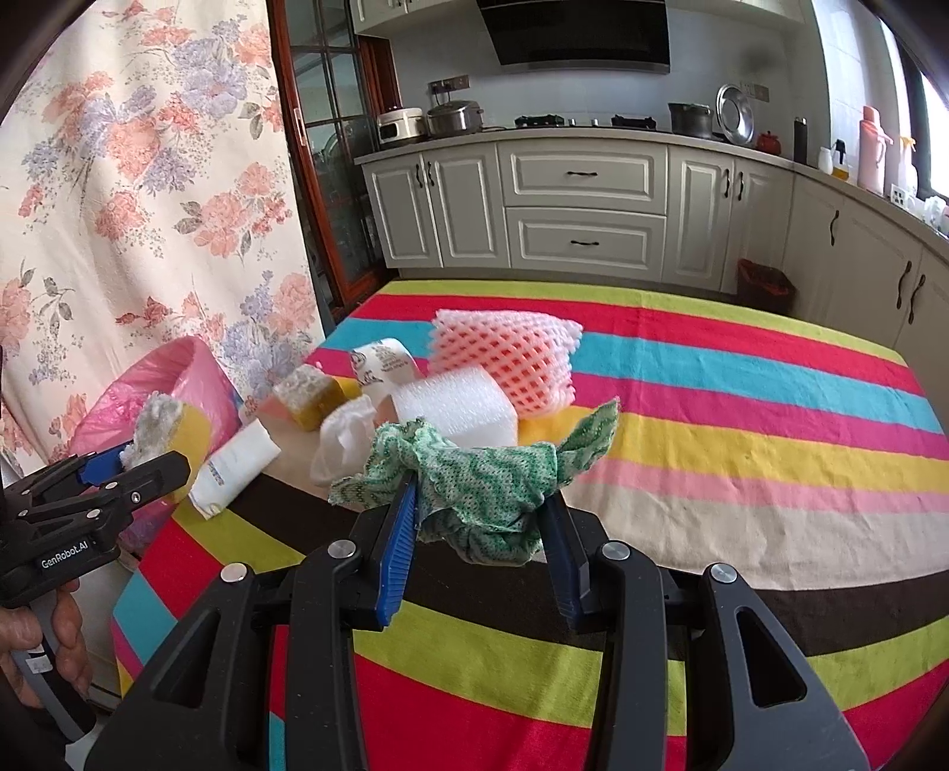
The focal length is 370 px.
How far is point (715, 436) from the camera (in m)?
0.233
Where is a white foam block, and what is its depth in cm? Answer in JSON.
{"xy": [462, 402], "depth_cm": 20.4}
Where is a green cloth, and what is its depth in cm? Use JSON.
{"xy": [479, 499], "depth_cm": 10.2}
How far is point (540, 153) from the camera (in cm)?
131.7
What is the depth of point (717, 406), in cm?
25.4
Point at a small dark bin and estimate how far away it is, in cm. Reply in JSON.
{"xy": [766, 287], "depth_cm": 104.6}
